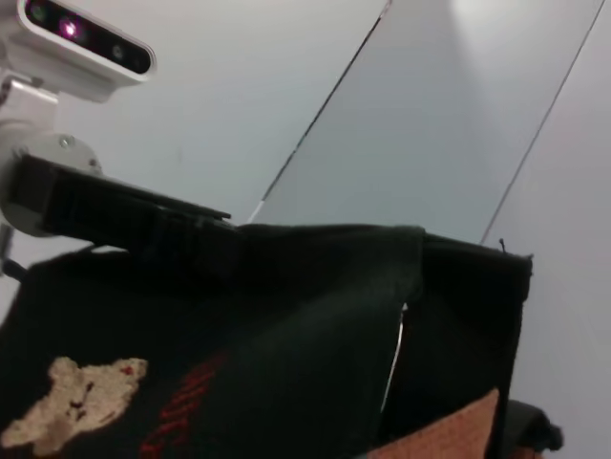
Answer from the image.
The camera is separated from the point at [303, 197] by 38.4 in.
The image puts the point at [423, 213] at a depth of 31.2 in.
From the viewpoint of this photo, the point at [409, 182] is 33.2 in away.
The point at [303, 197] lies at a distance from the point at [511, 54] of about 15.2 in.
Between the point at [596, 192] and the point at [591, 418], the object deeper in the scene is the point at [596, 192].
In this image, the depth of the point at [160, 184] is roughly 33.7 in.
